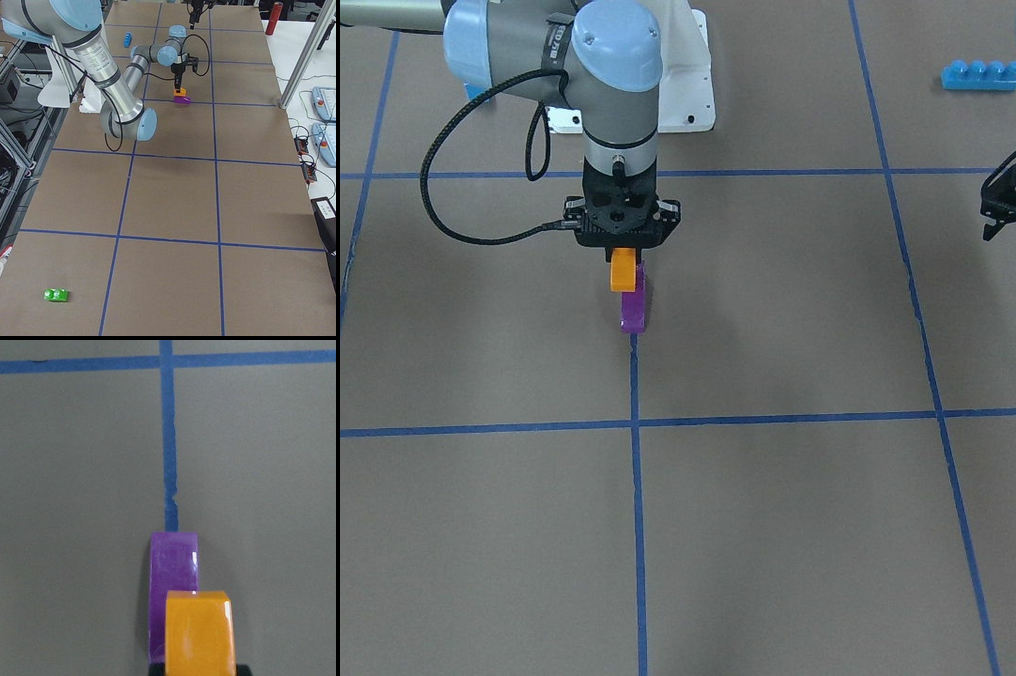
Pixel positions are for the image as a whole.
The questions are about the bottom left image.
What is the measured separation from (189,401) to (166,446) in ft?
0.12

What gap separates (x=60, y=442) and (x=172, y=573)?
0.417 feet

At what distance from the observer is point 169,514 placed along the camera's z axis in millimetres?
237

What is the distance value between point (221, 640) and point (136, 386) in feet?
0.61

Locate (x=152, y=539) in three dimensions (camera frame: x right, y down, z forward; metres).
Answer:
(-0.010, 0.021, 0.213)

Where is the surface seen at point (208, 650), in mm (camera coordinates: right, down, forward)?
(18, 65, 148)

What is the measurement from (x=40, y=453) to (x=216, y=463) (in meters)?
0.13

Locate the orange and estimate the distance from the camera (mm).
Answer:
[199, 631], 152 mm

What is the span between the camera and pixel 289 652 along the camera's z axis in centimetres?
23.1

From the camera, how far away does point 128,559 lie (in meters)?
0.24

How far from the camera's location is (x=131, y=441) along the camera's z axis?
241 millimetres

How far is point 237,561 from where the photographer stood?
0.771 feet

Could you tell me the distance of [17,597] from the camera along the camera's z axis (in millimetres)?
235

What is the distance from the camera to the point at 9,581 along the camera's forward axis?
0.773 ft

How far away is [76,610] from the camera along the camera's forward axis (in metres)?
0.23
